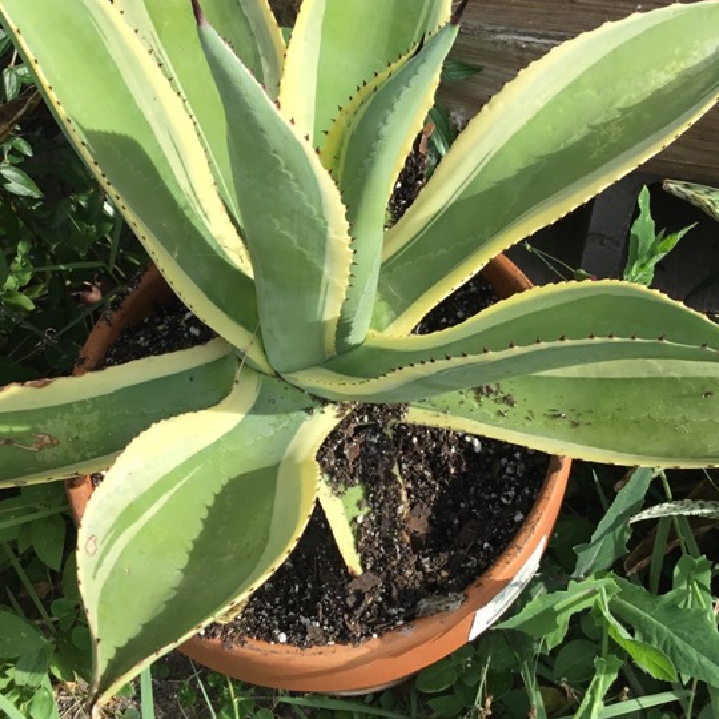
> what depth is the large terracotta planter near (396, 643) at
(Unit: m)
0.933 m.
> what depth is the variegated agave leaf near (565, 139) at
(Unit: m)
0.895 m.
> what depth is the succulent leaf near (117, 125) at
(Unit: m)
0.900 m.
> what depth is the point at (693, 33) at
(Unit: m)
0.879 m.
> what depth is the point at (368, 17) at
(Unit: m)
0.916 m.
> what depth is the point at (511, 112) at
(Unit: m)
0.895 m.
